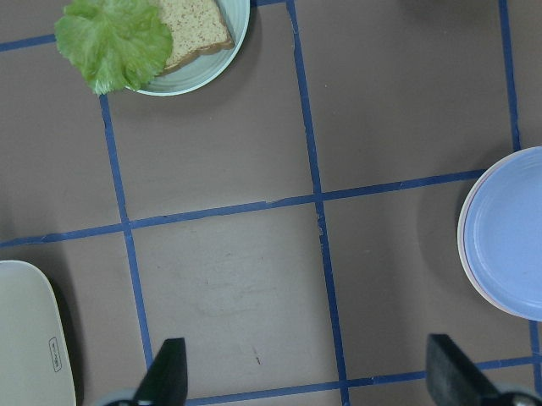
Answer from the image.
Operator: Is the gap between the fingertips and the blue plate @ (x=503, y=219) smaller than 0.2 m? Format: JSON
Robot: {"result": false}
